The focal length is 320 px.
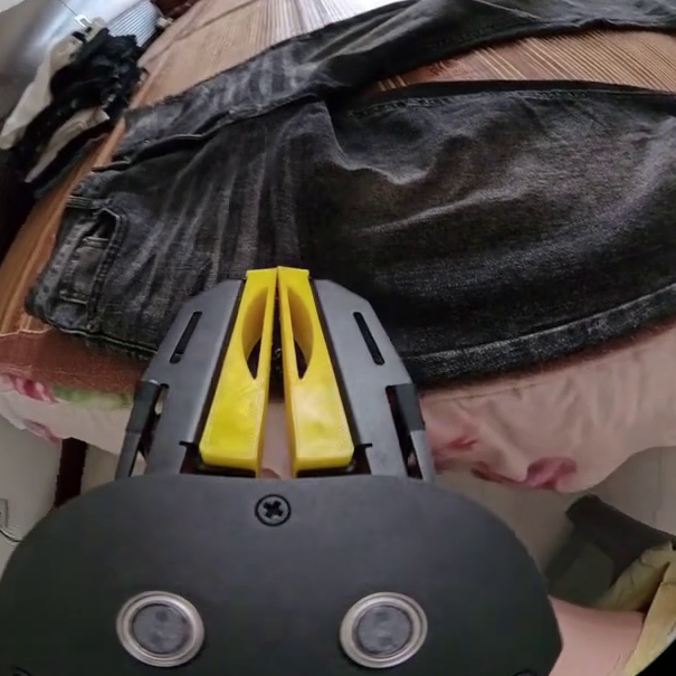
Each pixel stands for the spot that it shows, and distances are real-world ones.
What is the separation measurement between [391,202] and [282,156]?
0.110 m

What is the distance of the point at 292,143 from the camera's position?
24.0cm

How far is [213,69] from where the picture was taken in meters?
0.435

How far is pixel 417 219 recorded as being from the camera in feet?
0.671

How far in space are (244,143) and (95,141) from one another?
2.110ft

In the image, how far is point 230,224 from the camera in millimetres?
242

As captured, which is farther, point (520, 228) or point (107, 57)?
point (107, 57)

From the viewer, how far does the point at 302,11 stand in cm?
44.2

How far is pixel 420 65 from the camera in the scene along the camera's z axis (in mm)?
278

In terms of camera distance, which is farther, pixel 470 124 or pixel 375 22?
pixel 375 22

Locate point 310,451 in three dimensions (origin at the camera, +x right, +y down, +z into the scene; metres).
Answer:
(-0.005, 0.026, 0.070)

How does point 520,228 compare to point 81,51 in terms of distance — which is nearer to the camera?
point 520,228

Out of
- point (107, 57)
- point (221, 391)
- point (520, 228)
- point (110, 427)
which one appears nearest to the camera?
point (221, 391)

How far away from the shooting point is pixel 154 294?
233 mm

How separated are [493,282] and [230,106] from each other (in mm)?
345

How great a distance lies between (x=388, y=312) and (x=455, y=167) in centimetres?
12.6

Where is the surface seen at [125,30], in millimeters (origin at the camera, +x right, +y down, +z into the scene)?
(-1068, -1617, 864)

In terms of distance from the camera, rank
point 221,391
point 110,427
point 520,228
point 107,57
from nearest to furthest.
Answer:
point 221,391 < point 520,228 < point 110,427 < point 107,57

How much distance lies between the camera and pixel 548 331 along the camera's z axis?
16.7cm

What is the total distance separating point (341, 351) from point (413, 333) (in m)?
0.112

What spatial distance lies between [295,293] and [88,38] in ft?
3.100

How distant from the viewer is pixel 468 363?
178 mm

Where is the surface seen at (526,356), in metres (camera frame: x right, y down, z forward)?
(0.109, 0.015, 0.170)
